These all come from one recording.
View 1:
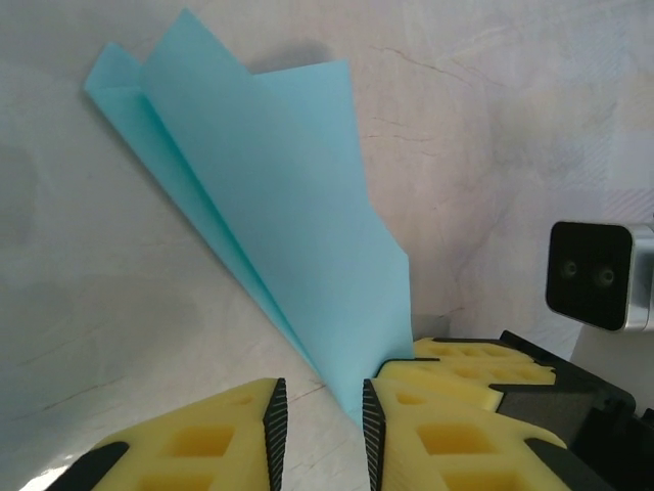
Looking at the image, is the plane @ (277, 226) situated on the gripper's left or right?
left
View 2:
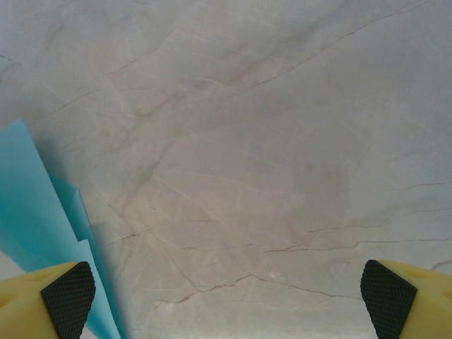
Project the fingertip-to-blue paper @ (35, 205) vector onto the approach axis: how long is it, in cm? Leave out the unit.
10.0
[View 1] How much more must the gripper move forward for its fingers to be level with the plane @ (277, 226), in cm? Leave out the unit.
3.6
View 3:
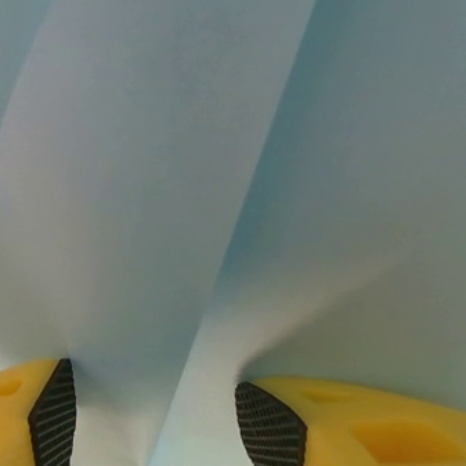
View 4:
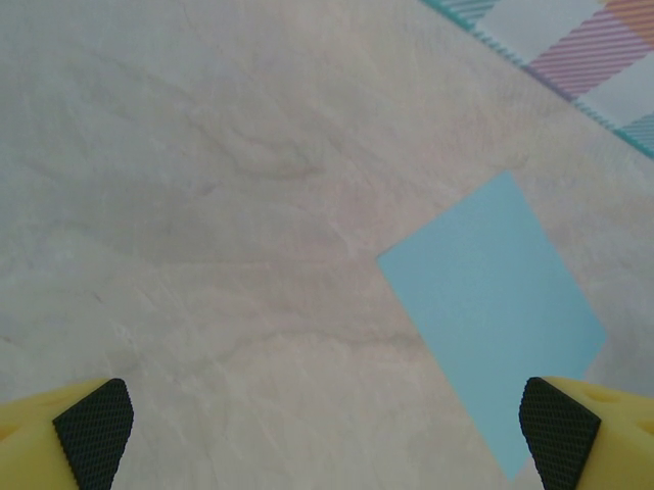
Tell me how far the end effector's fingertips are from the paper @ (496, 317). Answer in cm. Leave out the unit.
27.5
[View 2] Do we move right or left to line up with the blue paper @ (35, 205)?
left
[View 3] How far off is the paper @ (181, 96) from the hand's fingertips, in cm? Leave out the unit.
5.3
